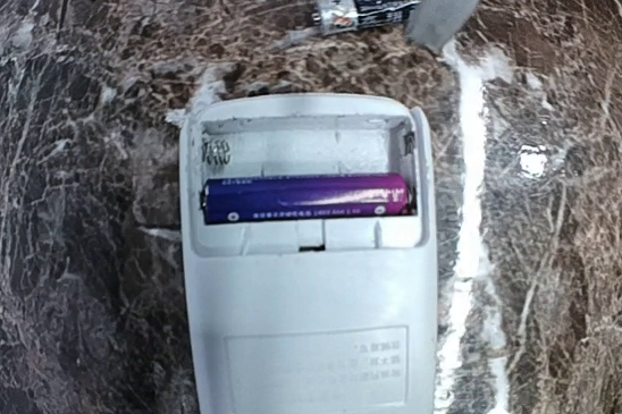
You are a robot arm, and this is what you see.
**How long is the battery @ (368, 195), measured along its longest visible side? No need to be exact.**
The physical length of the battery @ (368, 195) comes to roughly 44mm.

